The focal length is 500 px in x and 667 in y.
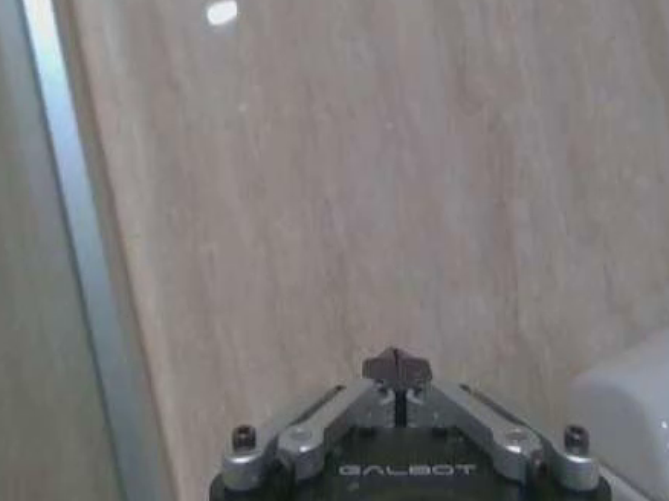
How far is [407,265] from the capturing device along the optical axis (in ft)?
1.573

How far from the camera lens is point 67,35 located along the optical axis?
17.50 inches

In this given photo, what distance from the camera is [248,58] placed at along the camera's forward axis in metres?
0.467

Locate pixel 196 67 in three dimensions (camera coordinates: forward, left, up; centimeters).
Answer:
(46.3, 12.7, 12.7)

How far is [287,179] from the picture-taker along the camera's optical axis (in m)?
0.469

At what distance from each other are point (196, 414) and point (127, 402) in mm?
57

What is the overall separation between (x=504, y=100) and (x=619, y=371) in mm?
225

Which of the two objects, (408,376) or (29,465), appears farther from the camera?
(29,465)

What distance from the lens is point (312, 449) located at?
0.132 m

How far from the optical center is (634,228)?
510 mm

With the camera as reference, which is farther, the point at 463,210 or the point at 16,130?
the point at 463,210

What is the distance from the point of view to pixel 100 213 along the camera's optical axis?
439 mm

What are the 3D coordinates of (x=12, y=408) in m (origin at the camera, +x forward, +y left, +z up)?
(0.381, 0.231, -0.085)

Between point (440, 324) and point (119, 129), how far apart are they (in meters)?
0.328

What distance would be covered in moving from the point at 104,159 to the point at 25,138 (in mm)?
61

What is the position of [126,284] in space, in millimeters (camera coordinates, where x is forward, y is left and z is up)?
(453, 182, -22)

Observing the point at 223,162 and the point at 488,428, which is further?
the point at 223,162

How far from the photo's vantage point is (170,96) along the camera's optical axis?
46.0cm

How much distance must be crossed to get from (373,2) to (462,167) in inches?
5.99

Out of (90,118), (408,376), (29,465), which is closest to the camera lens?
(408,376)

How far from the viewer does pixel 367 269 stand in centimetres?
47.5

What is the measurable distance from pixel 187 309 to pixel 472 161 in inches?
11.57

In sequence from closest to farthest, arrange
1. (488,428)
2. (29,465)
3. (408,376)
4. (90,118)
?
(488,428) < (408,376) < (29,465) < (90,118)
